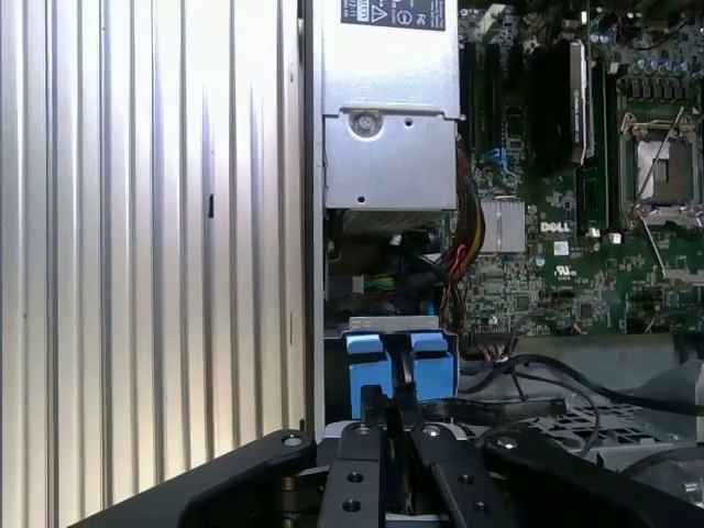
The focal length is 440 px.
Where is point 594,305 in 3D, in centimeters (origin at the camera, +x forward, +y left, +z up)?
(37.2, -21.0, -3.0)

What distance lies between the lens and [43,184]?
33.3 centimetres

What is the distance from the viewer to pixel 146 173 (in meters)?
0.346

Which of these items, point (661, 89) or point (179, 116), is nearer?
point (179, 116)

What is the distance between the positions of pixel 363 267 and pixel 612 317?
22.3 cm

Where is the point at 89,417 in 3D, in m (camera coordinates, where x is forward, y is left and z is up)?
(0.332, 0.202, -0.114)

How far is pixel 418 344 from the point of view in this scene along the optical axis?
0.206 m

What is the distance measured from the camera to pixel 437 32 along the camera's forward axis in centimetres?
20.5

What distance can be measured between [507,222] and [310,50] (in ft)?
0.721

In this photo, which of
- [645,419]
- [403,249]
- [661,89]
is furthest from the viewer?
[661,89]

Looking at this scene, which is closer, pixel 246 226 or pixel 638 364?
pixel 246 226

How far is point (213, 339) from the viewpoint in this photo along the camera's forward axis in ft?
1.148

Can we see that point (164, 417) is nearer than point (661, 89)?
Yes

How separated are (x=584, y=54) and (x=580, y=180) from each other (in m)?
0.106

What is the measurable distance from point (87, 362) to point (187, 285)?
3.74 inches

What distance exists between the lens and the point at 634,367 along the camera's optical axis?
15.26 inches

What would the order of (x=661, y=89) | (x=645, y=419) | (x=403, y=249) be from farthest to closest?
(x=661, y=89)
(x=645, y=419)
(x=403, y=249)

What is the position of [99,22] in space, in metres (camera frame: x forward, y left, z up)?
(0.344, 0.201, 0.198)

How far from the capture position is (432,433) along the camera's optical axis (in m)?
0.104

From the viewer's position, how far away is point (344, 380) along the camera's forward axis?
0.209 meters

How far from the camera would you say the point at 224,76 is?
35.9cm

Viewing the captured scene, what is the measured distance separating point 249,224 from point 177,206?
58mm

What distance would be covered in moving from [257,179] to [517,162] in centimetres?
21.7
